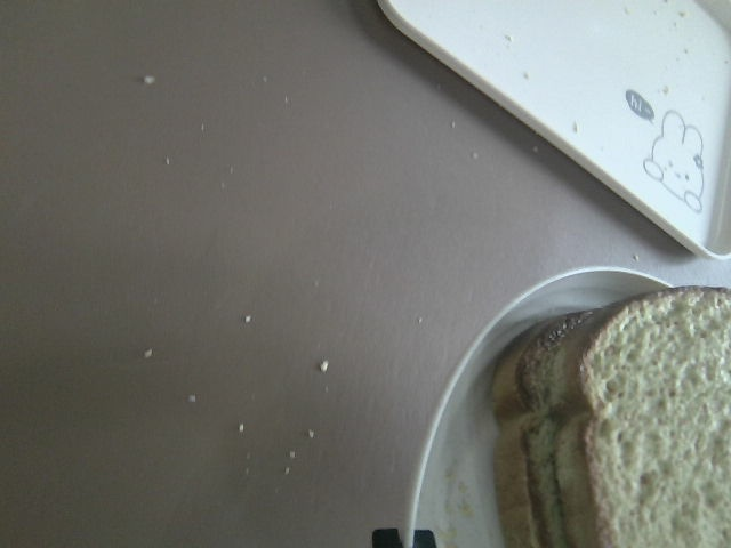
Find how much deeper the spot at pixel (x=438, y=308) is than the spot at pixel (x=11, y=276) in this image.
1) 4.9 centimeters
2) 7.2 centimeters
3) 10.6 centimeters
2
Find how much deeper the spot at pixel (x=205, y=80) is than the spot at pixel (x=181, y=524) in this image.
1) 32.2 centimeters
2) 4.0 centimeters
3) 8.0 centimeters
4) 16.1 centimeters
2
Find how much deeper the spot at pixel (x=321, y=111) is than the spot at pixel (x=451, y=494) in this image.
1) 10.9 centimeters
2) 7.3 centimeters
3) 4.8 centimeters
1
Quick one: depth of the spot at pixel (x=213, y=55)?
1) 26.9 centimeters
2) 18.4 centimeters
1
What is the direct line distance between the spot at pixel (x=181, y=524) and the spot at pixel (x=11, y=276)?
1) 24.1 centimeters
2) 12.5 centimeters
2
